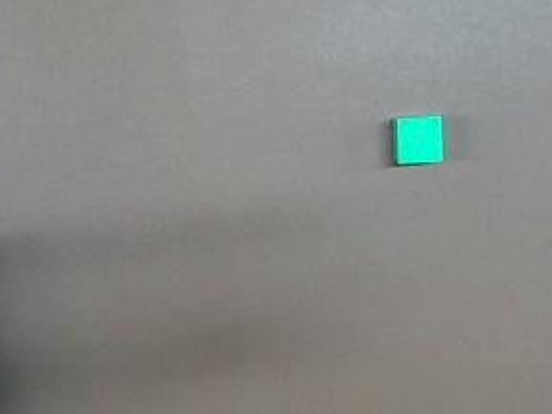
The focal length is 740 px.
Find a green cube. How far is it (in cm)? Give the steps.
Pixel: (417, 140)
Edge pixels: (392, 140), (444, 140)
Size in the image = 444 − 392 = 52 px
Actual size ≈ 4.0 cm
Distance from the camera = focal length × actual size / size in the image = 740 × 4.0 / 52 = 56.9 cm
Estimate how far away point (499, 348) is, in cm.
65.1
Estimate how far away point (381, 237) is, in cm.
63.1
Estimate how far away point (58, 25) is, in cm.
59.4
